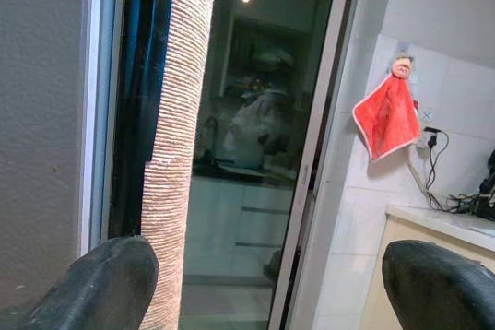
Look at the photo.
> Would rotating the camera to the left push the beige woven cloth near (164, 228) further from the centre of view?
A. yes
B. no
B
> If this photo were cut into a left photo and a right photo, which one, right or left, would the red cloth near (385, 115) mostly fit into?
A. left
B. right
B
